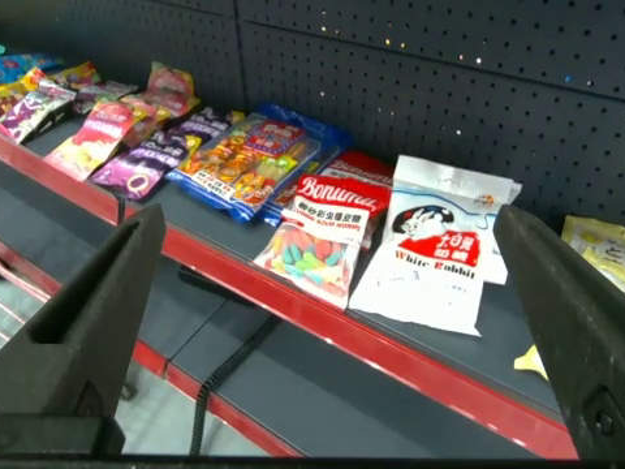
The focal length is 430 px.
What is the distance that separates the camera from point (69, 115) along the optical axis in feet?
2.598

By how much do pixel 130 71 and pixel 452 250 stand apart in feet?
2.533

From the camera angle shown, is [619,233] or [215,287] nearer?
[619,233]

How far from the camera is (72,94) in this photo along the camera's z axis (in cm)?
78.1

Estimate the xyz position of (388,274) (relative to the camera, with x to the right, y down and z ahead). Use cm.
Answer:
(8.7, 4.6, 49.5)

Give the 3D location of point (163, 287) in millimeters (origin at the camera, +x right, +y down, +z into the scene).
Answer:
(-347, 124, 988)

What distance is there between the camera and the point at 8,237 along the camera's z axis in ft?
3.674

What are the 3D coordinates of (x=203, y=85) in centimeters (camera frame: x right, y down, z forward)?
(-20.6, -28.3, 80.9)

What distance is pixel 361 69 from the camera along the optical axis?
62.0 cm

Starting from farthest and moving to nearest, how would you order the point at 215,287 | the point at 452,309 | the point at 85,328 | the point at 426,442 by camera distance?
the point at 215,287 > the point at 426,442 > the point at 452,309 > the point at 85,328

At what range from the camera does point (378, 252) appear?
0.512m

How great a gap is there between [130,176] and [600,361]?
0.652 meters

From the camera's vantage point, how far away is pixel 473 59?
0.536 m

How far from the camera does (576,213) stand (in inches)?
23.14

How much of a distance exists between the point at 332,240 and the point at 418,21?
11.59 inches

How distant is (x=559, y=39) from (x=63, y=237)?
115.5 centimetres

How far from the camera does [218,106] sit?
2.689ft

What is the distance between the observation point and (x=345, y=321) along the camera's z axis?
485 mm

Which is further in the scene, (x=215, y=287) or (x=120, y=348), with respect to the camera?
(x=215, y=287)

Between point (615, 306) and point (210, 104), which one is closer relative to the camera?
point (615, 306)

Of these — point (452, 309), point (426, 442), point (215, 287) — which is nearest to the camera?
point (452, 309)

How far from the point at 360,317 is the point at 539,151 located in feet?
1.054

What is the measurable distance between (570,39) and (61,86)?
32.79 inches
